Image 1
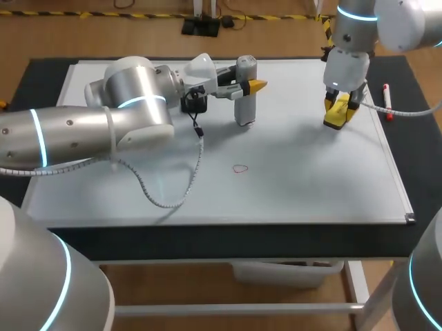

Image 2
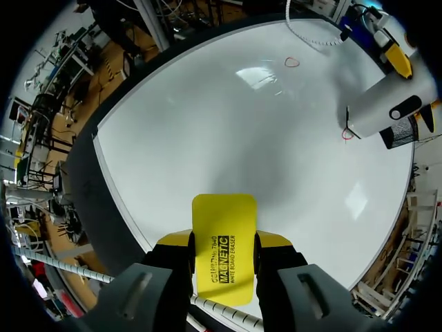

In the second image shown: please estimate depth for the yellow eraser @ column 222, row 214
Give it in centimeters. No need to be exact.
Looks like 10 centimetres.

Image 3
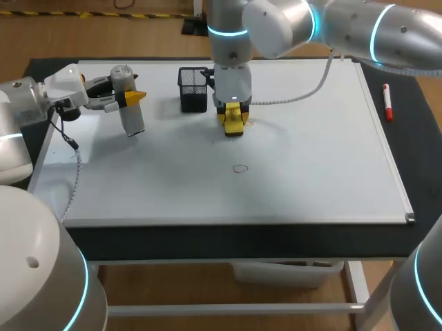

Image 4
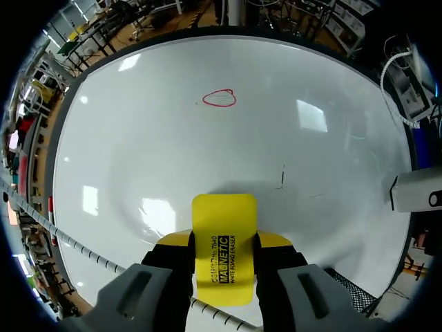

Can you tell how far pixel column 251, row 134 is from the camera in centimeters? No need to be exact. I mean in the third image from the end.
18 centimetres from the camera.

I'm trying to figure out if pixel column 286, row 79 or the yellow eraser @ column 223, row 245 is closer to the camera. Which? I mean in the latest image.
I'd say the yellow eraser @ column 223, row 245.

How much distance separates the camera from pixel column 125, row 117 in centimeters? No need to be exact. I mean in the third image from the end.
Estimated at 20 centimetres.

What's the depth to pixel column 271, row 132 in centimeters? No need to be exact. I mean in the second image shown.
Roughly 18 centimetres.

